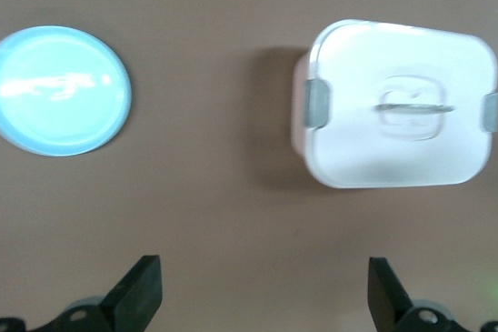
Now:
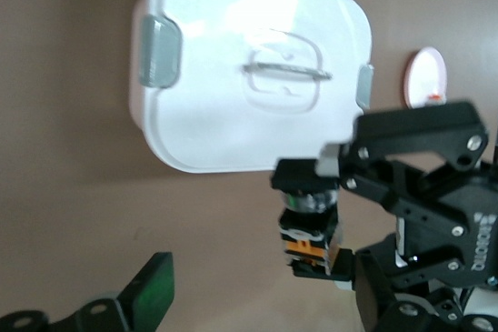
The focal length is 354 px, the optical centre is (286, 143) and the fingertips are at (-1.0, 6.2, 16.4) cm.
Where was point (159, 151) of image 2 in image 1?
[317, 173]
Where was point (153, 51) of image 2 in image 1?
[311, 103]
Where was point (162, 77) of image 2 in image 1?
[318, 120]
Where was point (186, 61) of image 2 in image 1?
[335, 107]
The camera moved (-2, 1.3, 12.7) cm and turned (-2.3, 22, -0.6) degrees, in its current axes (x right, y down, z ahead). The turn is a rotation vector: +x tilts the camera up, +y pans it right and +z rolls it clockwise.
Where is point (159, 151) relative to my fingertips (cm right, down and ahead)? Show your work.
In image 1: (317, 173)
Lens distortion: small
Corrected for the turn = (317, 173) rotated by (2.3, -22, 0.6) degrees = (178, 159)
Shift in x = 178 − 159 = 19 px
Pixels from centre = 178 − 286 = -108 px
Depth = (focal length × move right − pixels from centre × move ahead) / shift = (354 × (-2) − (-108) × 12.7) / 19 = (-708 − (-1371.6)) / 19 = 663.6 / 19 = 34.9 cm
Right of the camera = (x − centre x) × depth / focal length = (159 − 286) × 34.9 / 354 = -12.5 cm
Down from the camera = (y − centre y) × depth / focal length = (151 − 143) × 34.9 / 354 = 0.8 cm
Offset = (right, down, depth) − fingertips = (-12.5, 0.8, 34.9) − (-1.0, 6.2, 16.4) = (-11.5, -5.4, 18.5) cm
Would closing now pinch that exact spot? no
